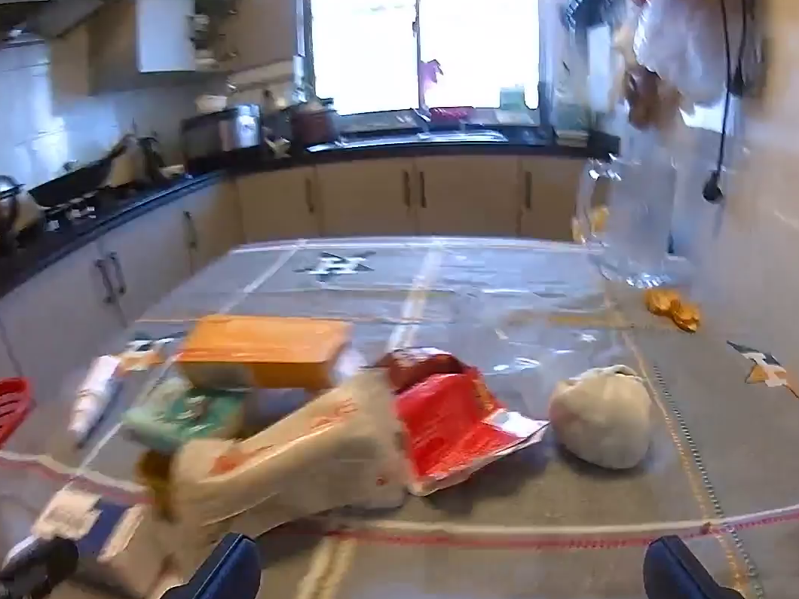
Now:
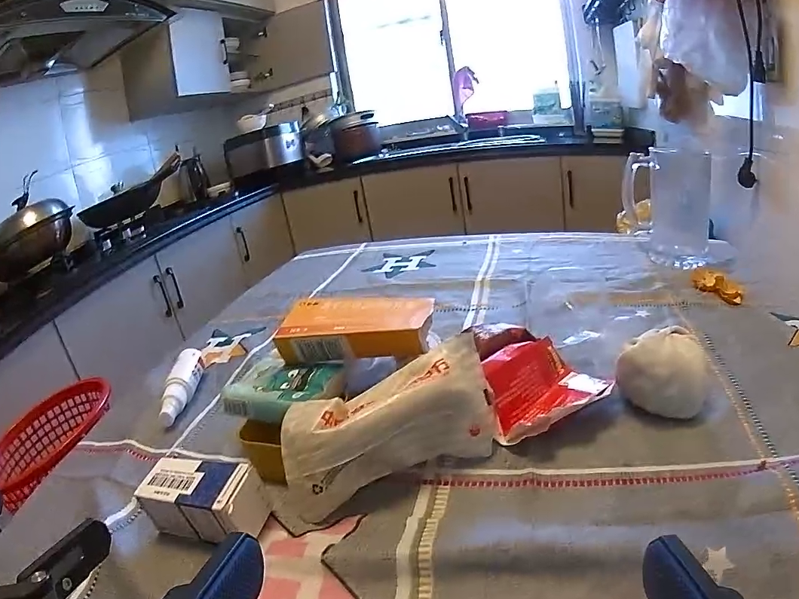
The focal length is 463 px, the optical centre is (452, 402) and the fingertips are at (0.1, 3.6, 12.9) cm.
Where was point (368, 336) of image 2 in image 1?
[271, 366]
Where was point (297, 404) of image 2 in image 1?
[192, 441]
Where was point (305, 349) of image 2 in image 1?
[207, 375]
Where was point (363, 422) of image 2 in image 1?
[258, 470]
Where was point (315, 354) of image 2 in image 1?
[218, 380]
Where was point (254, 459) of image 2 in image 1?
[151, 496]
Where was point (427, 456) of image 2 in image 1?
[331, 504]
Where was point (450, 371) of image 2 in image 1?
[357, 414]
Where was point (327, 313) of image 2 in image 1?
[233, 333]
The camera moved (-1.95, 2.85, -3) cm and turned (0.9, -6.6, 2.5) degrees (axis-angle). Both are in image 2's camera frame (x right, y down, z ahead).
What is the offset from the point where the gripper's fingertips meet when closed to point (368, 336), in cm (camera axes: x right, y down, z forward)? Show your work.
In image 1: (271, 366)
Lens distortion: small
Without the rotation = (271, 366) rotated by (-0.9, 6.6, -2.5) degrees = (329, 381)
Disparity in y = 381 − 336 = 45 px
Pixels from centre = 381 − 402 = -21 px
Depth = (focal length × move down − pixels from centre × move ahead) / disparity = (463 × 2.85 − (-21) × (-3)) / 45 = (1319.55 − 63) / 45 = 1256.55 / 45 = 27.9 cm
Right of the camera ≈ -5.2 cm
Down from the camera ≈ -4.1 cm
From the fingertips = (right, down, depth) − fingertips = (-5.2, -4.1, 27.9) − (0.1, 3.6, 12.9) = (-5.3, -7.7, 15.0) cm
Would closing now pinch that exact spot? no
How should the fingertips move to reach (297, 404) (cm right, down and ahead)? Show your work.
In image 1: (192, 441)
Lens distortion: too large to triangulate
Depth ≈ 26.0 cm
Right of the camera ≈ -9.0 cm
Down from the camera ≈ 0.1 cm
From the fingertips = (right, down, depth) − fingertips = (-9.0, 0.1, 26.0) − (0.1, 3.6, 12.9) = (-9.1, -3.5, 13.1) cm
Would closing now pinch that exact spot? no
